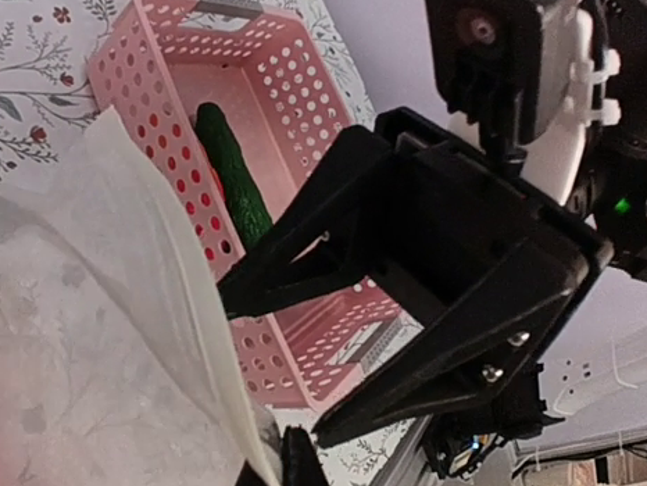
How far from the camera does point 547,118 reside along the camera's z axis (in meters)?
0.117

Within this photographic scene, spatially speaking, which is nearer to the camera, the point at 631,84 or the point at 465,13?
the point at 465,13

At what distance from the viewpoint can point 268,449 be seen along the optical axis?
8.2cm

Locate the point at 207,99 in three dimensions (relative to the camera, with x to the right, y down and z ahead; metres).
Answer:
(-0.102, -0.127, 0.397)

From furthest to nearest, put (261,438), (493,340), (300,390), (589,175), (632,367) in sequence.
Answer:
1. (632,367)
2. (300,390)
3. (589,175)
4. (493,340)
5. (261,438)

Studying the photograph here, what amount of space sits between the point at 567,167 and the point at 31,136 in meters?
0.288

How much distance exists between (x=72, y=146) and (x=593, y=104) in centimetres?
29.1

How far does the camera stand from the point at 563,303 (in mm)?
120

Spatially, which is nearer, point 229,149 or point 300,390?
point 300,390

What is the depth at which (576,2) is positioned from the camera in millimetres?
89

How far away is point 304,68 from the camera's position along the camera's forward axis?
425 mm

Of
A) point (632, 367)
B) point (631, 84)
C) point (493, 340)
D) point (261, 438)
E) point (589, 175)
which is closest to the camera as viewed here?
point (261, 438)

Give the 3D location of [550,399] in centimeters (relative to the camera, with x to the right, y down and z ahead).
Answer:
(26.4, 18.3, 48.9)

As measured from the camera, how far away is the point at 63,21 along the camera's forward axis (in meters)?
0.289

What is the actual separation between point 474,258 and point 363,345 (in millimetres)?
211

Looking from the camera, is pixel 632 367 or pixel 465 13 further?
pixel 632 367

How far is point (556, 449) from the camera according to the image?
745 mm

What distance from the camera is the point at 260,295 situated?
14.9 centimetres

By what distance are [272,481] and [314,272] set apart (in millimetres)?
102

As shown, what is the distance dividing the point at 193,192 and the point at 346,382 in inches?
6.04

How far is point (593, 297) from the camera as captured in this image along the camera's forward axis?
26.61 inches

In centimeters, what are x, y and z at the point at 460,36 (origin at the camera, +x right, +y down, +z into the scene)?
(3.6, -5.2, 11.0)

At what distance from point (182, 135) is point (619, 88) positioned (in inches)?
8.88
